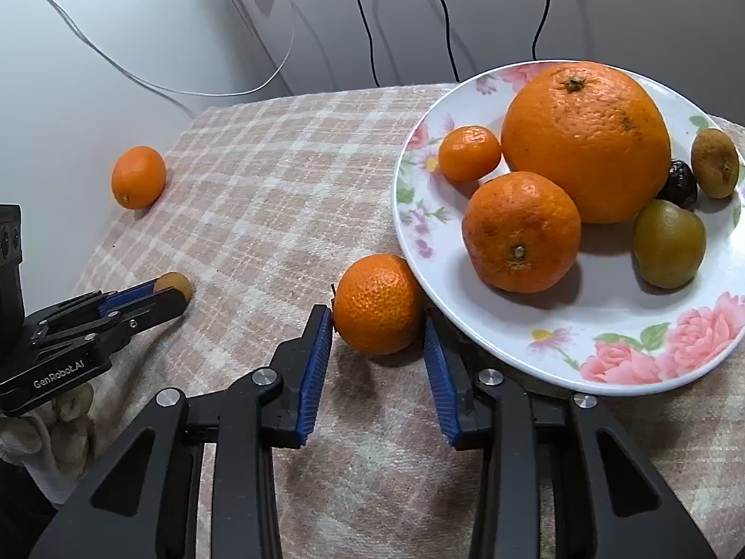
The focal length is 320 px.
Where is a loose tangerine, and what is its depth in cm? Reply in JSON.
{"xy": [379, 304], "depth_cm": 10.3}
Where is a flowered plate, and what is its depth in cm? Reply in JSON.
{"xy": [634, 375], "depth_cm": 6.1}
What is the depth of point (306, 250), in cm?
17.3
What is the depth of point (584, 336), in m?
0.081
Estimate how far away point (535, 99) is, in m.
0.100
